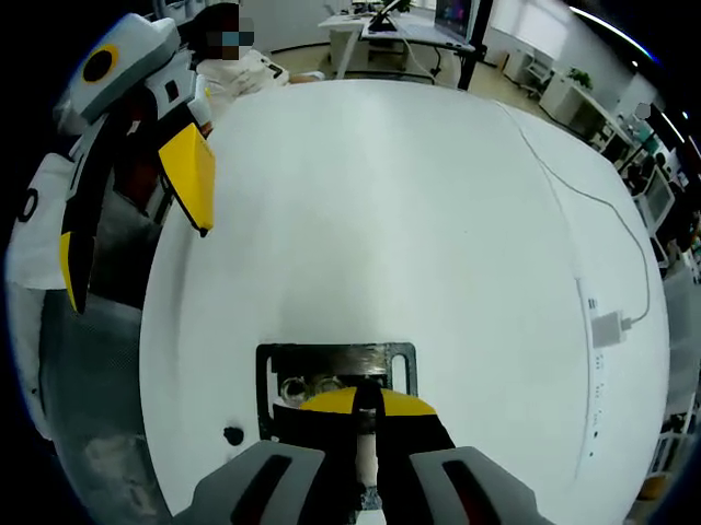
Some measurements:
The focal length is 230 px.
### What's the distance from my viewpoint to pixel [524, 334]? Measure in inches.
About 7.6 inches from the camera.

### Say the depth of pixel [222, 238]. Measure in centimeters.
Looks like 22.2 centimeters.

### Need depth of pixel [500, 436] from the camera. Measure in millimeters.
It's about 159 millimeters away.

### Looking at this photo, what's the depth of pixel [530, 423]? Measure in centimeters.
Close to 16.0 centimeters.

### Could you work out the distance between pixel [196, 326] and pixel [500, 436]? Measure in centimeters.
It comes to 32.2 centimeters.

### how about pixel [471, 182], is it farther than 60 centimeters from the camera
No.

